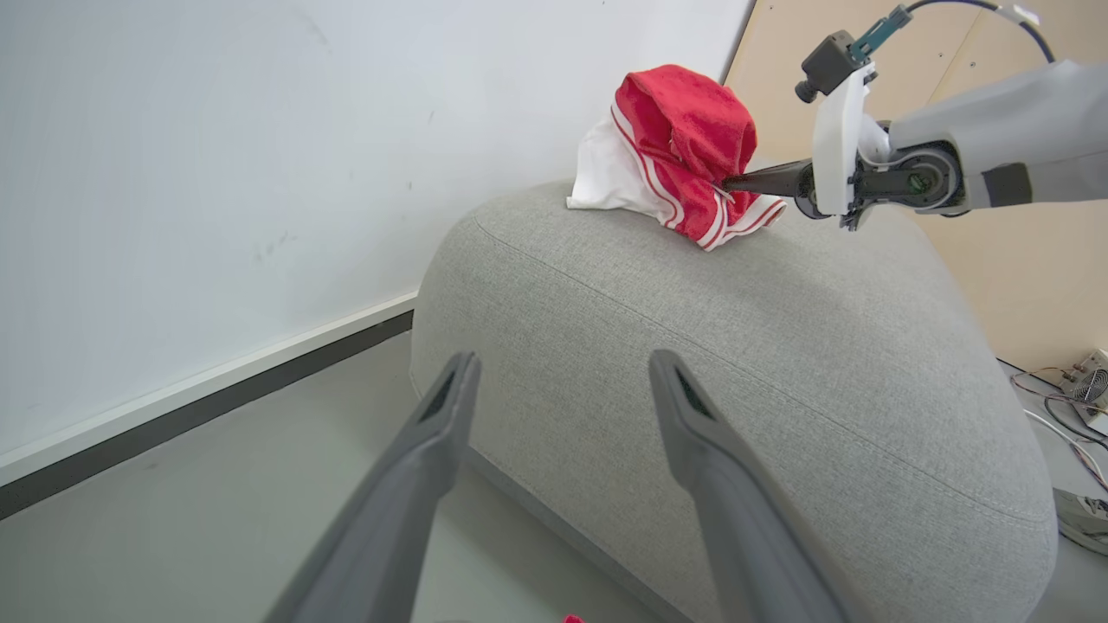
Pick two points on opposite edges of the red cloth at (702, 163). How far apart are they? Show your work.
True span ≈ 16.6 cm
Endpoints: (658, 67), (735, 234)
Apparent span = √((735 - 658)² + (234 - 67)²) = 184 px
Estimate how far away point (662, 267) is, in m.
0.353
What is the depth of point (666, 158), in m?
0.375
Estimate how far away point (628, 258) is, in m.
0.360
